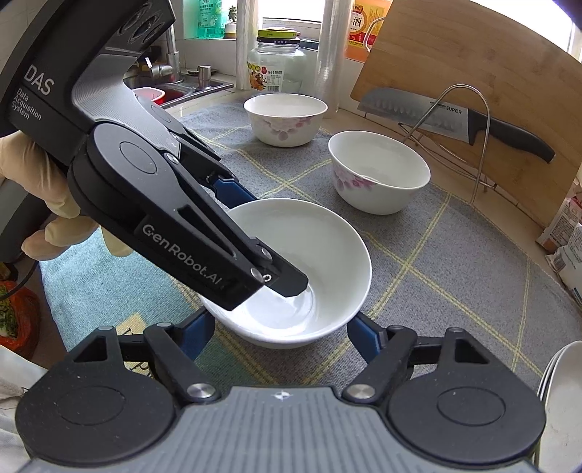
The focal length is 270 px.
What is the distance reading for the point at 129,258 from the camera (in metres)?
0.218

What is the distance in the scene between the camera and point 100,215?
0.230ft

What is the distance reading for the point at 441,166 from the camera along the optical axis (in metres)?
0.356

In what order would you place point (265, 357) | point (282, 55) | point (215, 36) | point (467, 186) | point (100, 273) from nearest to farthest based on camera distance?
point (265, 357), point (100, 273), point (467, 186), point (282, 55), point (215, 36)

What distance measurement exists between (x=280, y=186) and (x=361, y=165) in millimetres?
99

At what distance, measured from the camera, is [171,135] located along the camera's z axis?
0.141 m

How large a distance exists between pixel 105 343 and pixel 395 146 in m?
0.320

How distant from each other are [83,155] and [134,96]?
8.6 cm

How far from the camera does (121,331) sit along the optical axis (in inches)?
6.83

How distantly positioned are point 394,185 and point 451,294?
0.461ft

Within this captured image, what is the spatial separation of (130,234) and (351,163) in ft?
0.889

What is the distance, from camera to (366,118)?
1.500 feet

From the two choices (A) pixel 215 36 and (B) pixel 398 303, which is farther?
(A) pixel 215 36

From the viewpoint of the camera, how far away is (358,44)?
1.222 feet

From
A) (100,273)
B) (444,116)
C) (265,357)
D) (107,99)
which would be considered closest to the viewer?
(107,99)

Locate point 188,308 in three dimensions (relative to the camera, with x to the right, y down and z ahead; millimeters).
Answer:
(-70, 44, 193)

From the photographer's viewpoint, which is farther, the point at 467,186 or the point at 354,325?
the point at 467,186

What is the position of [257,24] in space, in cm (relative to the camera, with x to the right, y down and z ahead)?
(-4.9, -46.3, 41.5)

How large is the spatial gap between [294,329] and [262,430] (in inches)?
4.99

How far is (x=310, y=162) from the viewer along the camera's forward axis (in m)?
0.329

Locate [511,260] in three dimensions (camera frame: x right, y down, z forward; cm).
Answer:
(28.3, 1.4, 24.3)

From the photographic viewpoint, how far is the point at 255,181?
0.294m

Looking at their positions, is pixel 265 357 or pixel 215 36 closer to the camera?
pixel 265 357
